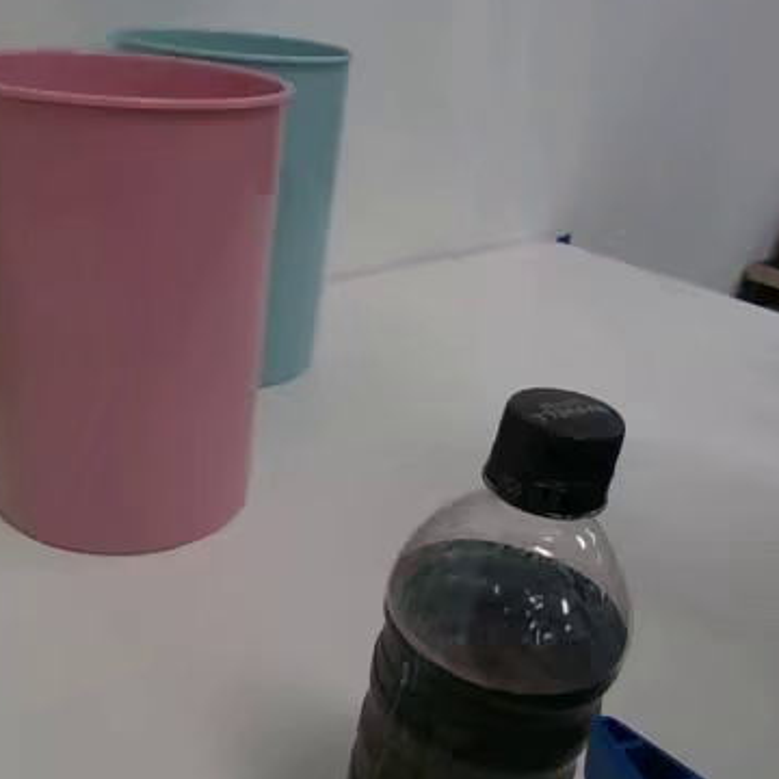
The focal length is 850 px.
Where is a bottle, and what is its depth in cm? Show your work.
Position in the image: (490, 682)
Endpoints: (377, 640), (608, 689)
Size in pixels = √((608 − 377)² + (689 − 640)²) = 236 px
True size ≈ 6.5 cm
Distance from the camera = focal length × true size / size in pixels = 850 × 6.5 / 236 = 23.4 cm
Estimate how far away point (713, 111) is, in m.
1.152
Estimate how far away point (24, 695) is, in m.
0.369
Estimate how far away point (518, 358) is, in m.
0.730
